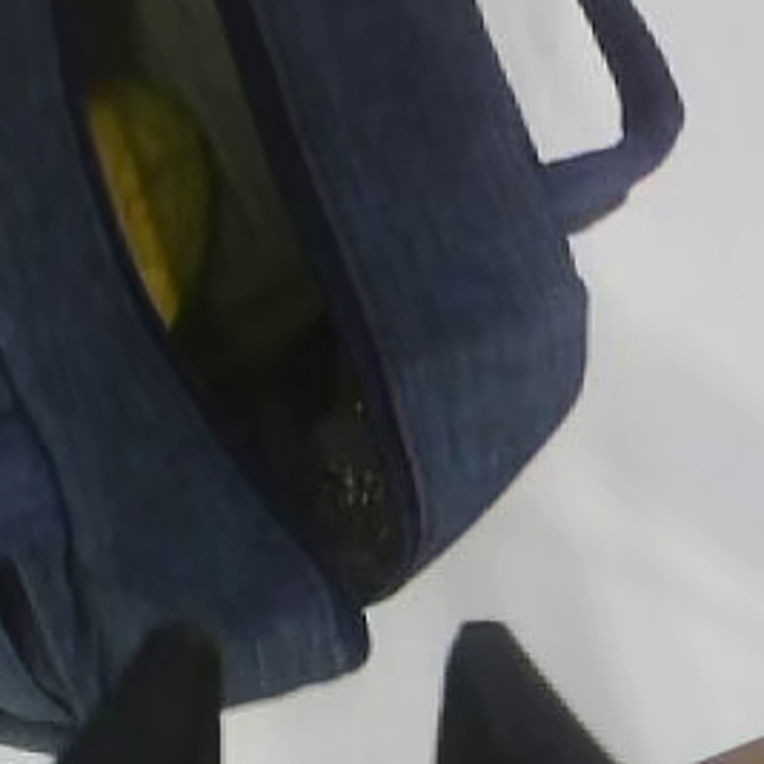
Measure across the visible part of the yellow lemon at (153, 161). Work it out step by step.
Actual size ≈ 4.9 cm
Endpoints: (127, 78), (193, 288)
Size in the image = sqrt((193 - 127)^2 + (288 - 78)^2) = 220 px
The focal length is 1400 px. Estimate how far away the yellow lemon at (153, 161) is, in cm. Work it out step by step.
Distance from the camera = focal length * actual size / size in the image = 1400 * 4.9 / 220 = 31.2 cm
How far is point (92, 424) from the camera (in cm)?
21.5
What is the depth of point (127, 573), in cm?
22.3
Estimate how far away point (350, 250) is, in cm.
25.2
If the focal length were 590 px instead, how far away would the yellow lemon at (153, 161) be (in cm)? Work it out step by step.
Distance from the camera = focal length * actual size / size in the image = 590 * 4.9 / 220 = 13.1 cm
